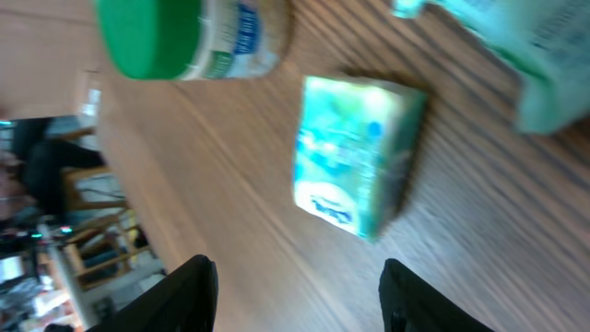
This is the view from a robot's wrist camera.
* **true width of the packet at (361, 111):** 2.2 inches
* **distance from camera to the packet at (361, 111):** 5.1 inches
